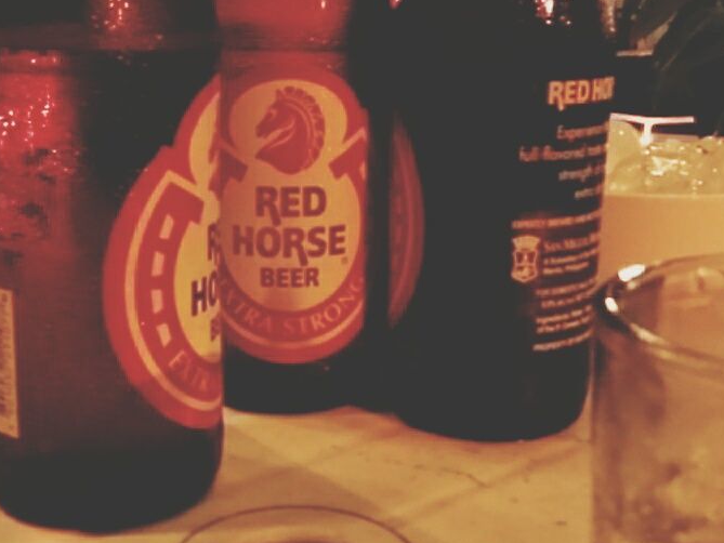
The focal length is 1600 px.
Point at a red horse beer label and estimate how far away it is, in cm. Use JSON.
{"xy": [172, 276], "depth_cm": 40.6}
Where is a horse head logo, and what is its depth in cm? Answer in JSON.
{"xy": [291, 132], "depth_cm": 46.3}
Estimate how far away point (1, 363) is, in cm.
40.5
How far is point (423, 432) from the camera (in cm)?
47.1
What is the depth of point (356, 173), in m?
0.47
